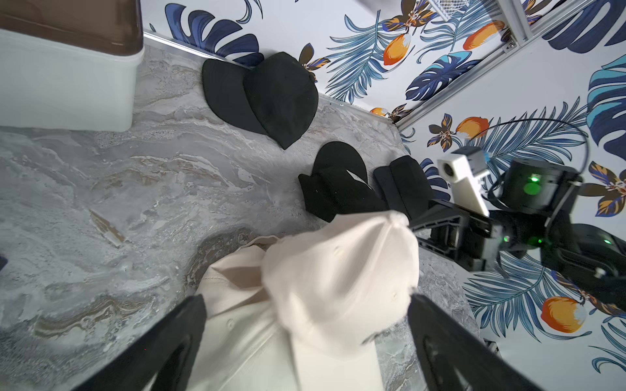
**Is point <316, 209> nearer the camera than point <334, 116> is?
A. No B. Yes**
B. Yes

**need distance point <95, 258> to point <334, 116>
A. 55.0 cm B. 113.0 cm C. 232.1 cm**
A. 55.0 cm

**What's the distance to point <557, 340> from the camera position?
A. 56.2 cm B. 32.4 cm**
A. 56.2 cm

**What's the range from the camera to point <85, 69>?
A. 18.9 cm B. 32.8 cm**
A. 18.9 cm

